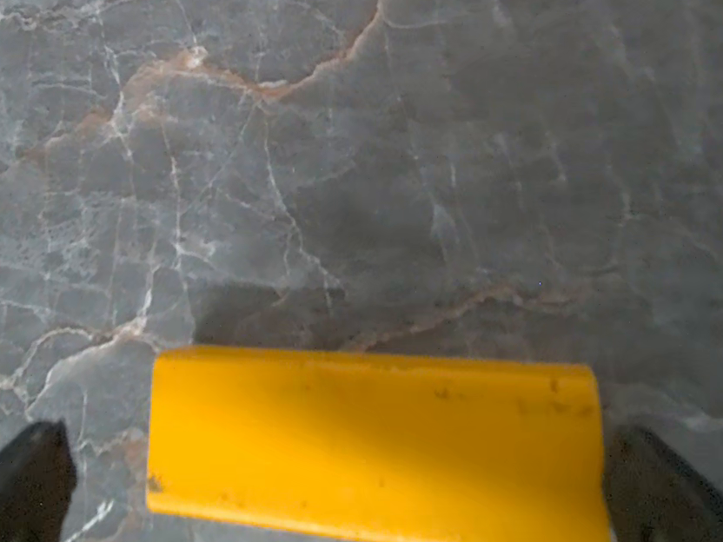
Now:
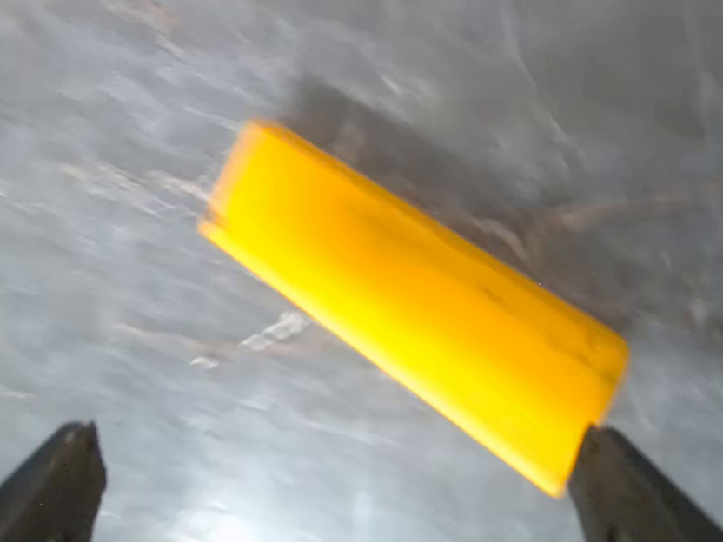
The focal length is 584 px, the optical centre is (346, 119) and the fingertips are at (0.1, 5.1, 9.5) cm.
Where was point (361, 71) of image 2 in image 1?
[156, 242]
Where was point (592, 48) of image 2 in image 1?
[343, 192]
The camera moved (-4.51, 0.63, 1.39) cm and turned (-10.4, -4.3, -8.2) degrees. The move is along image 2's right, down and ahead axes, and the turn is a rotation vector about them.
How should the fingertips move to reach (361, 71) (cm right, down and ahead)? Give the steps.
Match in image 1: (156, 242)
Lens distortion: small
With the camera's turn undone = (156, 242) rotated by (10.4, 4.3, 8.2) degrees = (199, 109)
Disparity in x = 199 - 361 = -162 px
Pixels from centre = 199 - 346 = -147 px
Depth = (focal length * move right - pixels from centre * move ahead) / disparity = (584 * (-4.51) - (-147) * 1.39) / (-162) = (-2633.84 - (-204.33)) / (-162) = -2429.51 / (-162) = 15.0 cm
Right of the camera = (x - centre x) * depth / focal length = (361 - 346) * 15.0 / 584 = 0.4 cm
Down from the camera = (y - centre y) * depth / focal length = (71 - 119) * 15.0 / 584 = -1.2 cm
From the fingertips = (right, down, depth) - fingertips = (0.4, -1.2, 15.0) - (0.1, 5.1, 9.5) = (0.3, -6.3, 5.5) cm
Would closing now pinch that exact spot? no
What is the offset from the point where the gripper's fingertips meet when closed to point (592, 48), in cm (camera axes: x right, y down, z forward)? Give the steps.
Match in image 1: (343, 192)
Lens distortion: small
With the camera's turn undone = (343, 192) rotated by (10.4, 4.3, 8.2) degrees = (384, 88)
Disparity in x = 384 - 592 = -208 px
Pixels from centre = 384 - 346 = 38 px
Depth = (focal length * move right - pixels from centre * move ahead) / disparity = (584 * (-4.51) - 38 * 1.39) / (-208) = (-2633.84 - 52.82) / (-208) = -2686.66 / (-208) = 12.9 cm
Right of the camera = (x - centre x) * depth / focal length = (592 - 346) * 12.9 / 584 = 5.4 cm
Down from the camera = (y - centre y) * depth / focal length = (48 - 119) * 12.9 / 584 = -1.6 cm
From the fingertips = (right, down, depth) - fingertips = (5.4, -1.6, 12.9) - (0.1, 5.1, 9.5) = (5.3, -6.7, 3.4) cm
Would closing now pinch that exact spot? no
